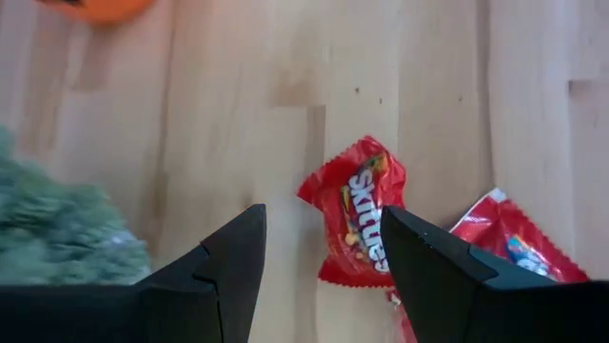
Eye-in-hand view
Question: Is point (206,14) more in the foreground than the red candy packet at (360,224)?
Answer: No.

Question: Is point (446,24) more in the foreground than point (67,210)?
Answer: No.

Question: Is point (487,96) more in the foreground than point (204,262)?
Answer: No.

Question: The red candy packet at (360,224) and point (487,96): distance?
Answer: Around 10.6 cm.

